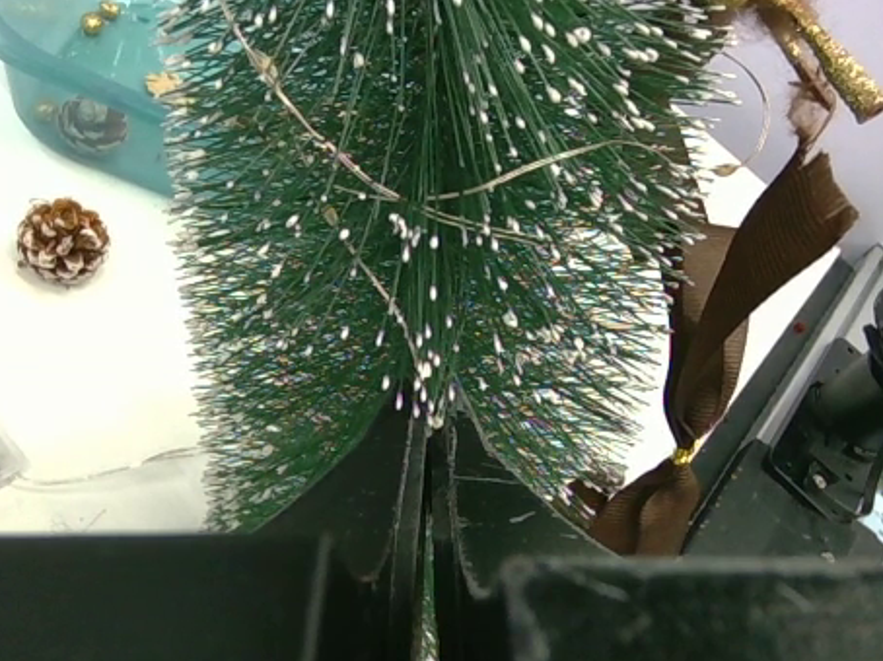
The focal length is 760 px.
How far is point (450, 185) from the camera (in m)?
0.120
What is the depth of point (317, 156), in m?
0.120
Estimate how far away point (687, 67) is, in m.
0.118
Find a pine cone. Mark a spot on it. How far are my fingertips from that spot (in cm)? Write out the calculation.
Where the fingertips would meet: at (427, 406), depth ≈ 14.9 cm
Pine cone: at (65, 240), depth ≈ 37.9 cm
Ahead = object depth − fingertip depth = 37.9 − 14.9 = 23.0 cm
Right of the fingertips ≈ -18.0 cm
Down from the fingertips ≈ -5.4 cm
Total distance = √(ahead² + right² + down²) = √(23.0² + (-18.0)² + (-5.4)²) = 29.7 cm
